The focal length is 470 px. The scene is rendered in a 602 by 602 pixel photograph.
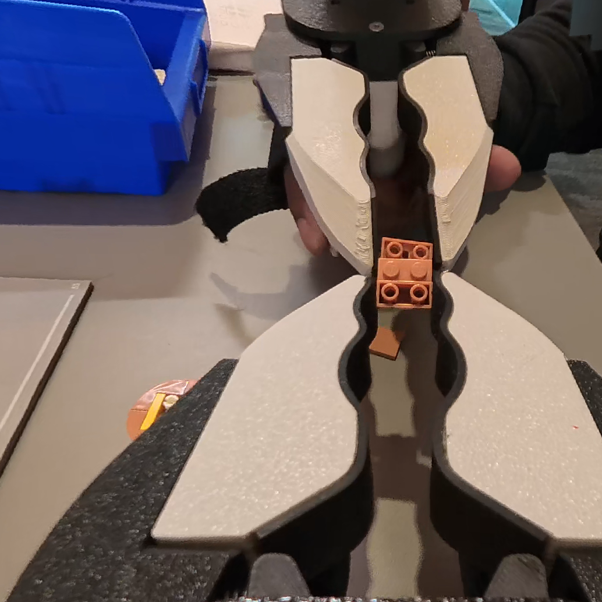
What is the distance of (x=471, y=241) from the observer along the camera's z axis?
0.973ft

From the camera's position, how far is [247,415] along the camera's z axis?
3.31 inches

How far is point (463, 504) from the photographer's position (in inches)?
2.51

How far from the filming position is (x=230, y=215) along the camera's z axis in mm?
226

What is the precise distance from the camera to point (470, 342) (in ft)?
0.304

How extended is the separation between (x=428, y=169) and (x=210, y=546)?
12.5cm

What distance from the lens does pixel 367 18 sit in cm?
18.7

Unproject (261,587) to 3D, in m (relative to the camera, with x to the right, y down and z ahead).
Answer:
(-0.004, 0.035, 0.058)

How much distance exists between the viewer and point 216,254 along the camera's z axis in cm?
28.2

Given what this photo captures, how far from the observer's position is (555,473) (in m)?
0.063

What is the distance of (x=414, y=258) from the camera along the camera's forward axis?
5.32 inches

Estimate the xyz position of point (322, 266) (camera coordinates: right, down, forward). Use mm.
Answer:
(15, -19, 275)

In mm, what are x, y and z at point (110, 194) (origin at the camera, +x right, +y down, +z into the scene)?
(-108, -63, 317)
